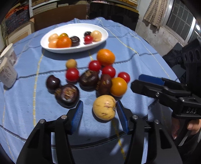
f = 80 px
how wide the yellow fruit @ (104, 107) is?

Close to 3 centimetres.

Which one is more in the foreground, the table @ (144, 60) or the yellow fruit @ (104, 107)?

The yellow fruit is the nearer one.

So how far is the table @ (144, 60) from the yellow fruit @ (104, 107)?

Somewhere around 24 centimetres.

